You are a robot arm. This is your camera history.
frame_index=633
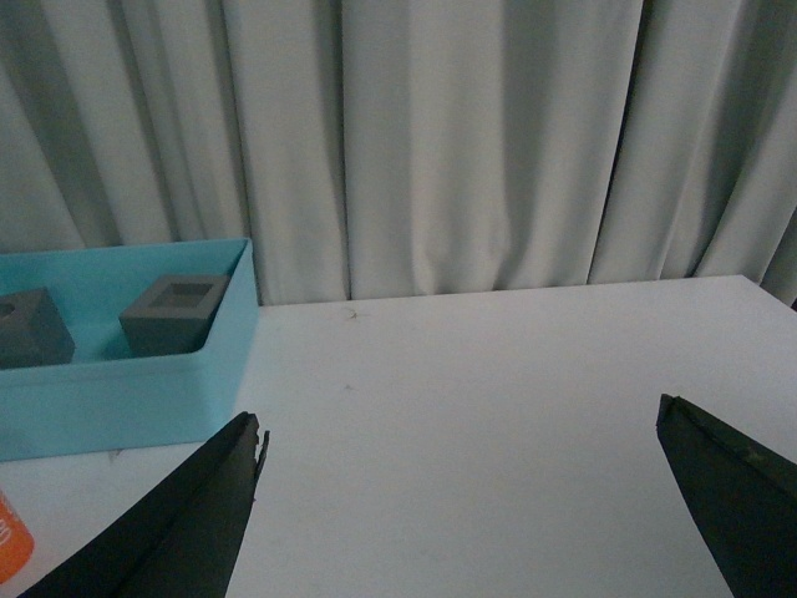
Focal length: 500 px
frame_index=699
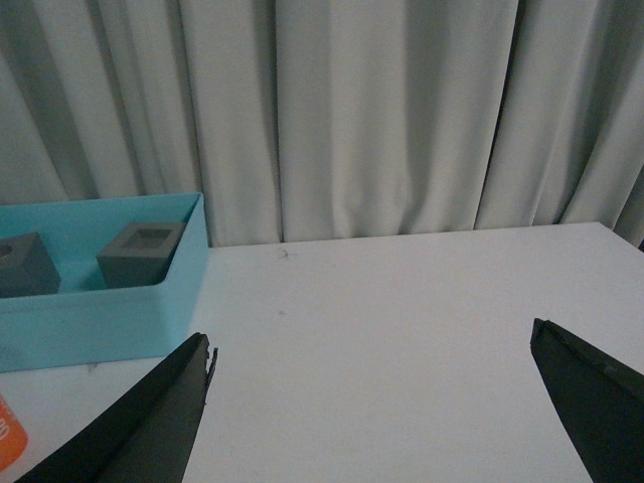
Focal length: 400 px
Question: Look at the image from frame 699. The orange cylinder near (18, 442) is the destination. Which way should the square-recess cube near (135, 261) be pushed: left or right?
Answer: left

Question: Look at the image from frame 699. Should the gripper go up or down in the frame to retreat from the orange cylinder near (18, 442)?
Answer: up

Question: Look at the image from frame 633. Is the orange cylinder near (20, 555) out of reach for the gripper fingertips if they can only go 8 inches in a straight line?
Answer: yep

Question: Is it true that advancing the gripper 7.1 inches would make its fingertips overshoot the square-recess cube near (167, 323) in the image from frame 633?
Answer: nope

